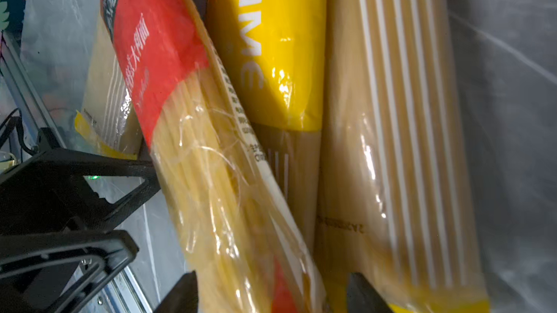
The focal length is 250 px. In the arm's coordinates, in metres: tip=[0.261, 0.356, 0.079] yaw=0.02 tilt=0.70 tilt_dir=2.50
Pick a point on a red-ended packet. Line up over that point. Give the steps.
Red-ended packet: pixel (241, 241)
Spot straight below the gripper: (266, 285)
Gap right in the picture ≈ -0.006 m
Gap up in the picture ≈ 0.017 m
Picture right, in the arm's axes = (cos(yaw), sin(yaw)) = (cos(0.02), sin(0.02)) = (1.000, 0.020)
Picture up, in the arm's axes = (-sin(yaw), cos(yaw)) = (-0.020, 1.000)
Move = gap right × picture right + gap up × picture up = -0.006 × (1.000, 0.020) + 0.017 × (-0.020, 1.000) = (-0.006, 0.017) m
Goal = tip + move = (0.261, 0.356) + (-0.006, 0.017) = (0.255, 0.373) m
Length of the move = √((-0.006)² + 0.017²) = 0.018 m
Lined up before the move (within 0.02 m)? 0.018 < 0.02, so yes
